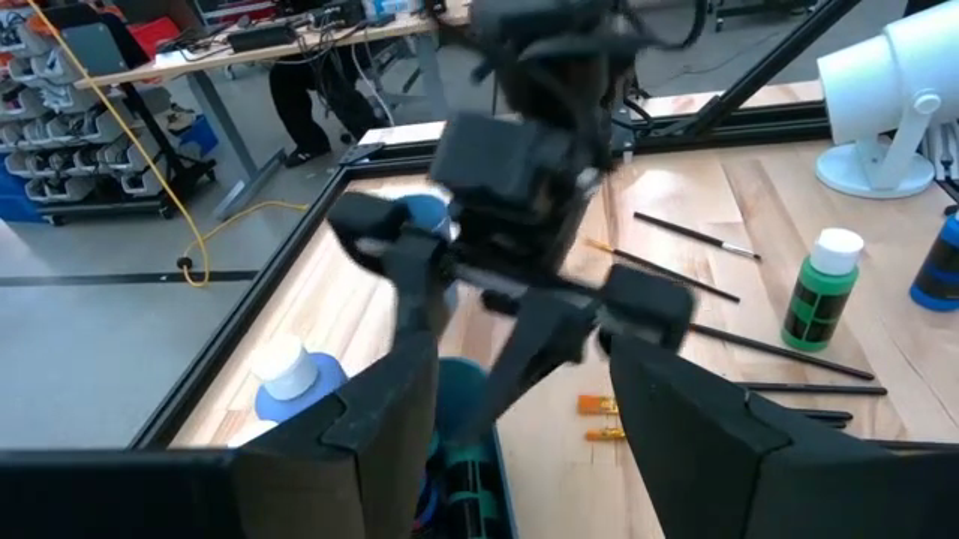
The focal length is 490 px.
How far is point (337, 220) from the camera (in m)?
0.255
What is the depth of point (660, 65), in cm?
303.7
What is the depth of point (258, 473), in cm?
4.0
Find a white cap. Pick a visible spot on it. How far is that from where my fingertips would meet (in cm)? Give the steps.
Where the fingertips would meet: pixel (528, 358), depth ≈ 11.0 cm
White cap: pixel (833, 259), depth ≈ 32.7 cm
Forward = object depth - fingertip depth = 32.7 - 11.0 = 21.7 cm
Right of the fingertips ≈ 22.9 cm
Down from the fingertips ≈ -2.9 cm
Total distance = sqrt(forward^2 + right^2 + down^2) = sqrt(21.7^2 + 22.9^2 + (-2.9)^2) = 31.7 cm
